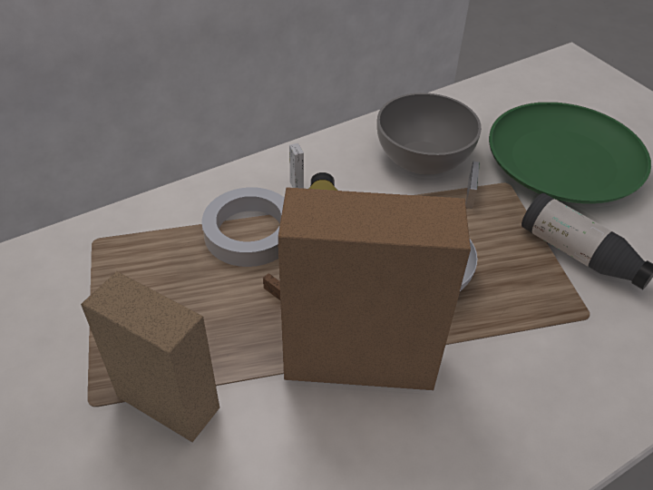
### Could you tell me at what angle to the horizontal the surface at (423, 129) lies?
46°.

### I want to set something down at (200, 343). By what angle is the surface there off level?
90°.

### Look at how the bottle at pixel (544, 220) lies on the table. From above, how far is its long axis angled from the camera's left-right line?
45°.

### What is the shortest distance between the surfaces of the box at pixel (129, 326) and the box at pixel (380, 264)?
6.7 cm.

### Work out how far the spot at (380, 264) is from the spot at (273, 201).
30.0 cm.

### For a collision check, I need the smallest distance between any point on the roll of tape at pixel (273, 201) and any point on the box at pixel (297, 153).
3.7 cm.

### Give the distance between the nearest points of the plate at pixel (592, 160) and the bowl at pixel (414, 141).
2.3 cm.

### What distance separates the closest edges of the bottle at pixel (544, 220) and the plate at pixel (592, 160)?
1.5 cm.

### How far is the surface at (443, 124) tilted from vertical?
34°.

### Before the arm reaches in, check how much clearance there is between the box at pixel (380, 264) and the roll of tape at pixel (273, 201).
10.0 cm.

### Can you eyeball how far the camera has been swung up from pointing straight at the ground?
44°.

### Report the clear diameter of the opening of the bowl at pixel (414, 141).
12.7 cm.

